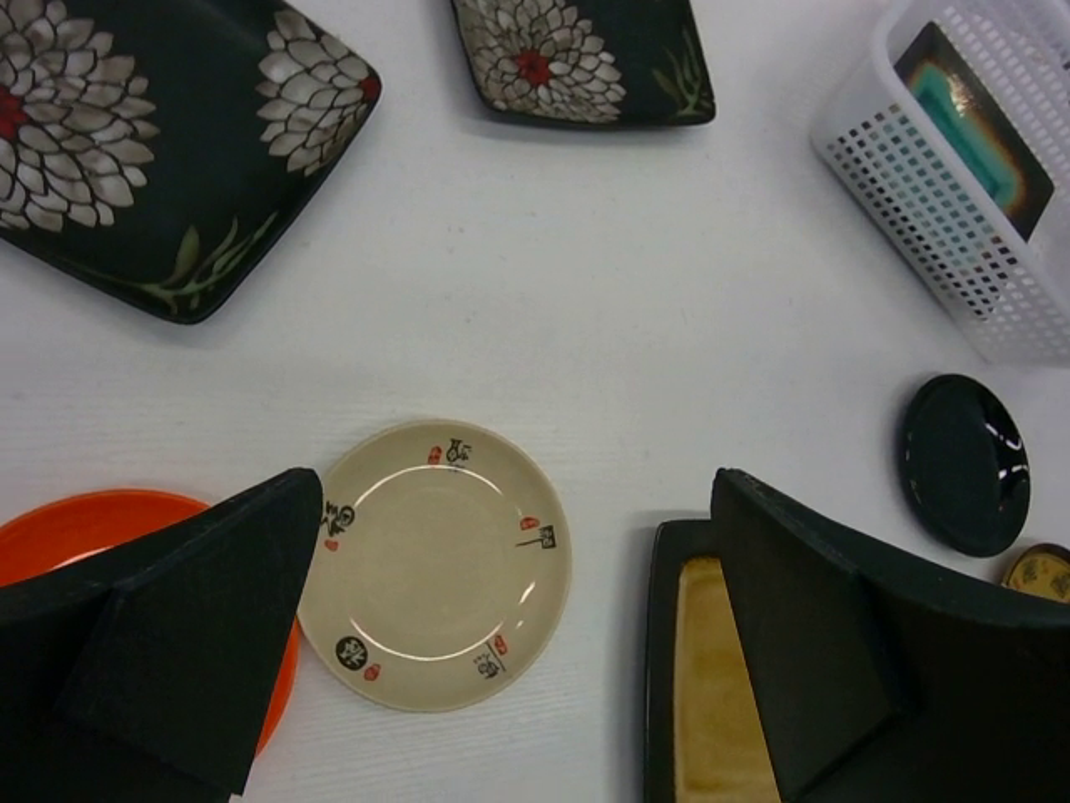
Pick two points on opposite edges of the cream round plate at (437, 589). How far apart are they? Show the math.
Real size ~ 15.1 cm
Edge pixels: (411, 709), (468, 425)
Size in the image = sqrt((468 - 411)**2 + (709 - 425)**2) = 290 px
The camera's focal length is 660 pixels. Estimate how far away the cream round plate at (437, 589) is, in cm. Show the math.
Depth = focal length * real size / size in the image = 660 * 15.1 / 290 = 34.4 cm
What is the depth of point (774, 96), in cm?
53.1
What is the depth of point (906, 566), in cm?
8.7
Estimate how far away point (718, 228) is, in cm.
48.2
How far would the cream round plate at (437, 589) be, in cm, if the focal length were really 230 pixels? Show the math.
Depth = focal length * real size / size in the image = 230 * 15.1 / 290 = 12.0 cm
